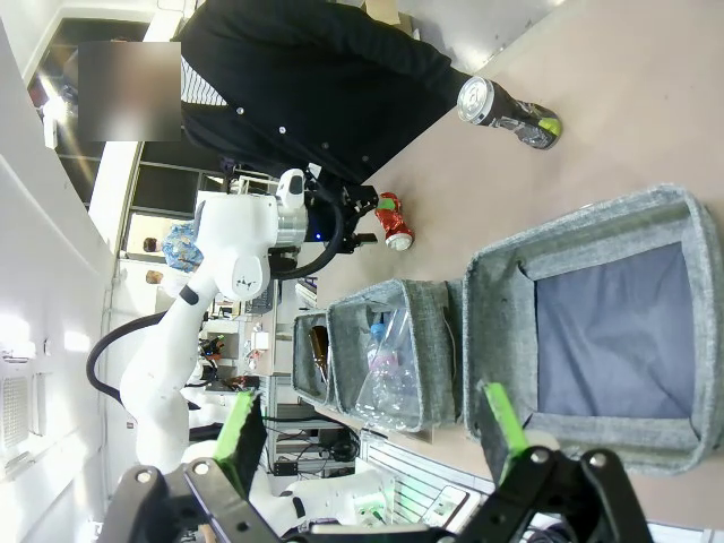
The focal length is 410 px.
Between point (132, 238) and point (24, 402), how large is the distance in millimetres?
3270

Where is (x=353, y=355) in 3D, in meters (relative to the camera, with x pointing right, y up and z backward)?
(-0.018, -0.151, -0.807)

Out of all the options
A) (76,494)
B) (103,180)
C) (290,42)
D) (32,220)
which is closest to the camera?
(290,42)

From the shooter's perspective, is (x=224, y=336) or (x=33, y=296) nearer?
(x=33, y=296)

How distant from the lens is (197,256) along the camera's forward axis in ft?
13.078

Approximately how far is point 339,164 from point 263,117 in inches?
8.47

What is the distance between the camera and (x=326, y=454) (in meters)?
2.492

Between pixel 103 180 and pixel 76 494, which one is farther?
pixel 103 180

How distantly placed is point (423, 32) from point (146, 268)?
14.663ft

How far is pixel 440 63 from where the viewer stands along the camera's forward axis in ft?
2.437

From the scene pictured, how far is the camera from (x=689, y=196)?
0.752 ft

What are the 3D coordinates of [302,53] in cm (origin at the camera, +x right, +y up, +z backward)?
(-11.9, 44.8, -71.7)

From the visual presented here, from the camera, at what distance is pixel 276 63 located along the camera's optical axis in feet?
2.365

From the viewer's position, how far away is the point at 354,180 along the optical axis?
1003mm

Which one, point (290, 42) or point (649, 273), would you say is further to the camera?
point (290, 42)

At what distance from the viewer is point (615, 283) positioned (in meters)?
0.362

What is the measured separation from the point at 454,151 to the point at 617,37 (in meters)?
0.343

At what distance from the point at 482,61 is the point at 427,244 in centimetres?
166.2

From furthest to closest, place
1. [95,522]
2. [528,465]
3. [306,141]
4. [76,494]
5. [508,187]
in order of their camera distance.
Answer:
[95,522] > [76,494] > [306,141] > [508,187] > [528,465]

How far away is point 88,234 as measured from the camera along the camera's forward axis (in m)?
3.733

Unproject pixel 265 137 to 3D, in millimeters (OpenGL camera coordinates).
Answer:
(-219, 322, -864)

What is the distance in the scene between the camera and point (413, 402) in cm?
68.0

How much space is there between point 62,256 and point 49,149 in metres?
1.057
